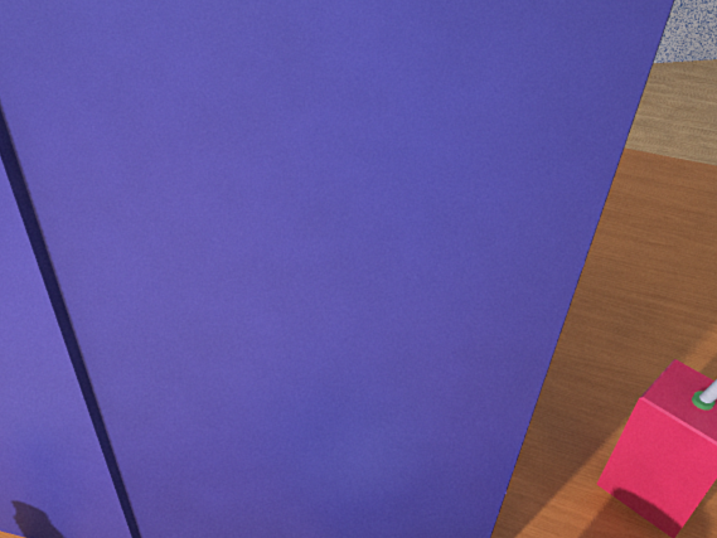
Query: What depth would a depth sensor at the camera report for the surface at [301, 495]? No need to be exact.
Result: About 55 cm
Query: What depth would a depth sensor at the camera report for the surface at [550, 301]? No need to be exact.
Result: About 41 cm
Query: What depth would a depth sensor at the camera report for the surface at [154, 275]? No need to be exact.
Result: About 39 cm
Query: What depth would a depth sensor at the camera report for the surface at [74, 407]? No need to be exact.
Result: About 47 cm
